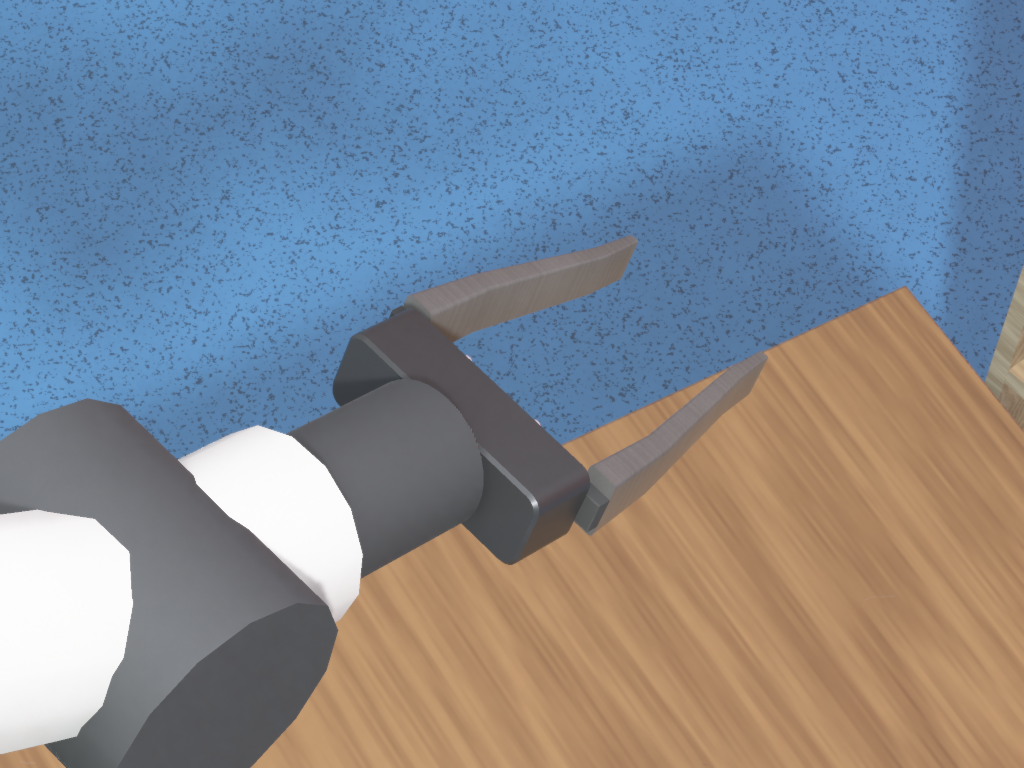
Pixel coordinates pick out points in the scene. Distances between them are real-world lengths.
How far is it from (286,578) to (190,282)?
1.560 meters

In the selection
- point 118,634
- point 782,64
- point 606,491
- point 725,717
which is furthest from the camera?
point 782,64

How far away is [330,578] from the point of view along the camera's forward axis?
97.4 centimetres

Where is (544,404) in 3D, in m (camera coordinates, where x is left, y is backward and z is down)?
(-0.025, -2.434, 0.016)

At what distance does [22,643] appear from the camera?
2.849ft

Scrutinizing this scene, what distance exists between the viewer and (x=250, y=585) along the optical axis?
3.018 ft

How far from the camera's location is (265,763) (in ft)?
4.578

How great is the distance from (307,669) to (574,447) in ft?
1.821

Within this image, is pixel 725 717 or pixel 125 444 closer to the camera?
pixel 125 444

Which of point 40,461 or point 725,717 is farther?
point 725,717

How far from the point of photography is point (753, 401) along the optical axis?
152.8cm

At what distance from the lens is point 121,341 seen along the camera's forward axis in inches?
96.08

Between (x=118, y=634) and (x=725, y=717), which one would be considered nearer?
(x=118, y=634)

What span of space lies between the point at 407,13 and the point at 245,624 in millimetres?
1792

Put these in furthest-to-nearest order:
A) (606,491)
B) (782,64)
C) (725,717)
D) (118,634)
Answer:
(782,64), (725,717), (606,491), (118,634)

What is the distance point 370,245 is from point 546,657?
1108 millimetres

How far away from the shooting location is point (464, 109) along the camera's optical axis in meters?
2.600

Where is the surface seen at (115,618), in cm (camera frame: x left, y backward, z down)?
(11.4, -90.2, 6.7)

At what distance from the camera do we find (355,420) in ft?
3.321

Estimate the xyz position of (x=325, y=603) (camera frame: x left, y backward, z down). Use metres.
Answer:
(0.056, -0.940, 0.066)

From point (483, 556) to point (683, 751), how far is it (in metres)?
0.135

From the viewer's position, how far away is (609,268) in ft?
3.756

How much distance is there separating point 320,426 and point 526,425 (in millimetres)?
77
